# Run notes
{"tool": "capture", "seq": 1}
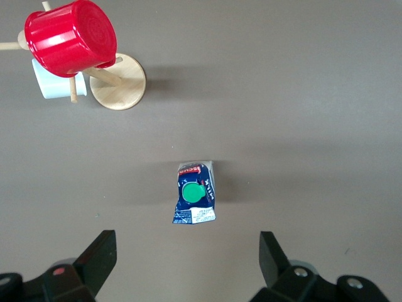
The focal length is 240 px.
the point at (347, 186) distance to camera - 22.9 inches
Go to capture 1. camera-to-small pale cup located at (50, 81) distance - 15.3 inches
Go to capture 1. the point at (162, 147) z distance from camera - 22.6 inches
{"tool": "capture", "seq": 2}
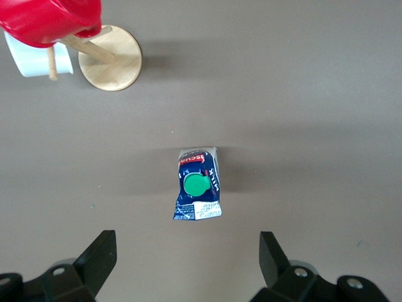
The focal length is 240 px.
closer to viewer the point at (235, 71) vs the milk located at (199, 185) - the milk located at (199, 185)
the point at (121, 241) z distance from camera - 22.6 inches
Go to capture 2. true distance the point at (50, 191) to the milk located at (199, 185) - 15.9 inches
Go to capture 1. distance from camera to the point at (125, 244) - 23.9 inches
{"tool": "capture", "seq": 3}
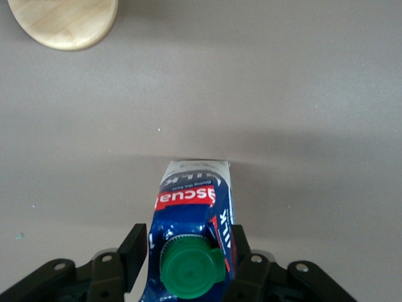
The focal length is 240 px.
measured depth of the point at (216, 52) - 11.6 inches
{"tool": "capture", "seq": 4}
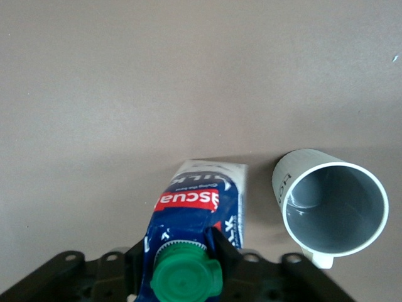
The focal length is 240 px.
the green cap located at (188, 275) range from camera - 4.8 inches
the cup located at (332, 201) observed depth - 10.8 inches
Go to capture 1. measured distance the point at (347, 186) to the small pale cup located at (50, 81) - 25.7 inches
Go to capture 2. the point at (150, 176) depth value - 21.3 inches
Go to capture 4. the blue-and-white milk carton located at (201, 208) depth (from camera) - 5.9 inches
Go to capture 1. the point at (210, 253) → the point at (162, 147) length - 11.5 inches
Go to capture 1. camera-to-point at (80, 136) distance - 22.6 inches
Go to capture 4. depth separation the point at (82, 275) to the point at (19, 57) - 8.7 inches
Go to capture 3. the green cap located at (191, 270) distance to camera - 5.1 inches
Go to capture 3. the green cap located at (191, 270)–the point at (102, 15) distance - 11.4 inches
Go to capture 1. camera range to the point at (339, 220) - 23.3 inches
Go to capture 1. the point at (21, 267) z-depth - 24.4 inches
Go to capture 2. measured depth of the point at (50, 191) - 21.7 inches
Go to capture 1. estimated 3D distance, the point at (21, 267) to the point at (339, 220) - 31.9 inches
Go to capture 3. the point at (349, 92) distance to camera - 11.8 inches
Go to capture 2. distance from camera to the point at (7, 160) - 21.2 inches
